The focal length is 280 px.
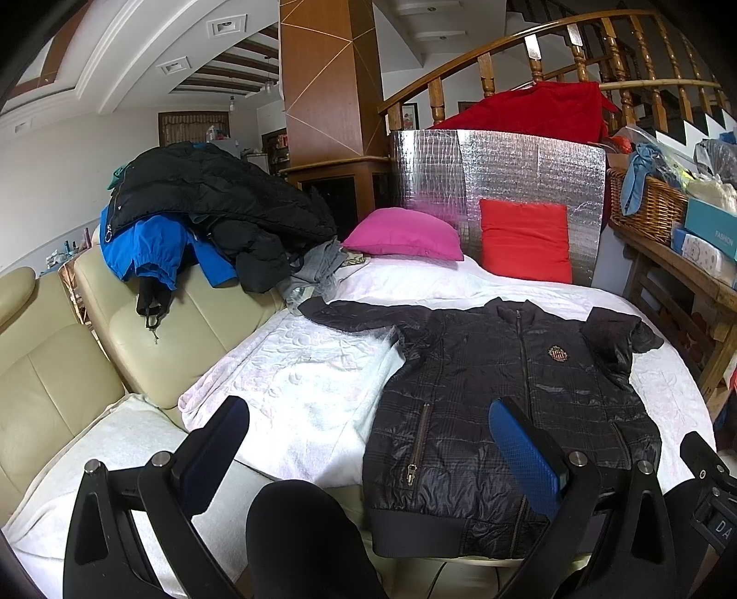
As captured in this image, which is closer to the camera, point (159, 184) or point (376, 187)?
point (159, 184)

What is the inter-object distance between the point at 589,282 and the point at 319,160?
1355mm

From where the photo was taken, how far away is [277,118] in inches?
155.29

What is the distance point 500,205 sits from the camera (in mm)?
1054

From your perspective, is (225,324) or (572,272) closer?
(225,324)

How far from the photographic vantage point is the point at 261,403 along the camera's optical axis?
1.666 ft

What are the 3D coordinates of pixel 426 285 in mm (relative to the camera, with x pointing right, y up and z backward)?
(184, 95, -860)

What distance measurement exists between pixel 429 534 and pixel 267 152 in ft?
18.232

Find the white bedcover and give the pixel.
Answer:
[295,391]

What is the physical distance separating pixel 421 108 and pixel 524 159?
3691 millimetres

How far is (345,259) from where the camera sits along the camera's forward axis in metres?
0.944

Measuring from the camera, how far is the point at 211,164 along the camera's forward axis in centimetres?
59.9

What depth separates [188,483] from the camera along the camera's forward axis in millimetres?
61

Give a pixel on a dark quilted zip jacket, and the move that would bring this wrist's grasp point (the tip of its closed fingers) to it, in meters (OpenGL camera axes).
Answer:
(477, 376), offset (0.201, -0.075, -0.348)

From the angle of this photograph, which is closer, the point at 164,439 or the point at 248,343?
the point at 164,439

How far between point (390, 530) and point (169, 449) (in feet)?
1.380

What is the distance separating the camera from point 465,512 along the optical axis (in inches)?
11.33

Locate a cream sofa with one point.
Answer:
(55, 382)

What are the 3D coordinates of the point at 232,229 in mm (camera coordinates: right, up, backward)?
(-347, 222, -646)

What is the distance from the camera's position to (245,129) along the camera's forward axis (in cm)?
394.0
